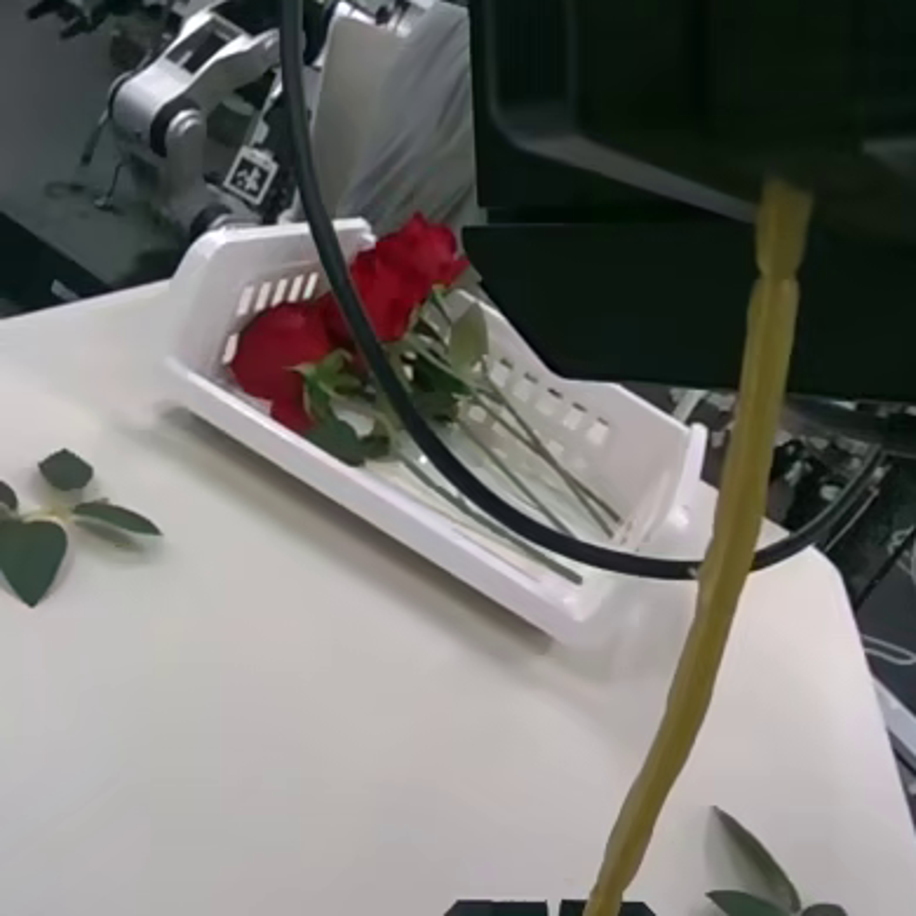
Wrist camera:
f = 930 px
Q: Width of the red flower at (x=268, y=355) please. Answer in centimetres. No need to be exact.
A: 5 centimetres.
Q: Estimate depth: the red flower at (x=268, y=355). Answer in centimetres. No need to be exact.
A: 66 centimetres.
